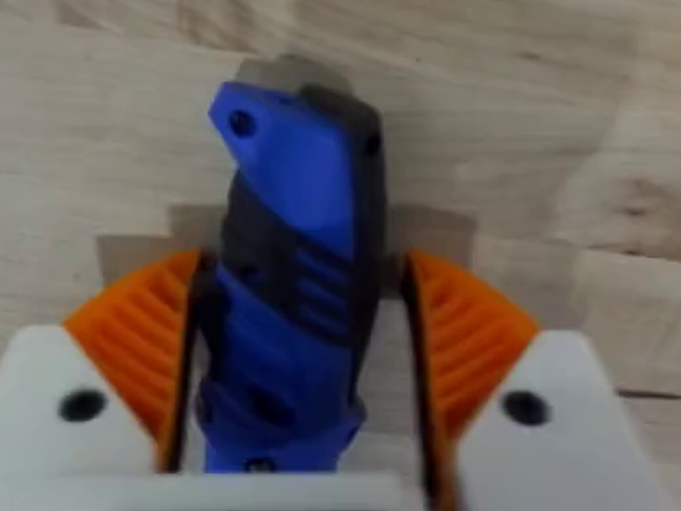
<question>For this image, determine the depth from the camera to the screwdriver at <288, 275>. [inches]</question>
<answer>6.5 inches.</answer>
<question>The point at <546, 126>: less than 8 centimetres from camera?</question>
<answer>No.</answer>
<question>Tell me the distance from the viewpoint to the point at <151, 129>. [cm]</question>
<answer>17.8 centimetres.</answer>
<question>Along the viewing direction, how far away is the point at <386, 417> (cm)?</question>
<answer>24.1 centimetres.</answer>
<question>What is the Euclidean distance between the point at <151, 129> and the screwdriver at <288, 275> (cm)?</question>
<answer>6.3 centimetres.</answer>
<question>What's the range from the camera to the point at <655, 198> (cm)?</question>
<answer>20.8 centimetres.</answer>
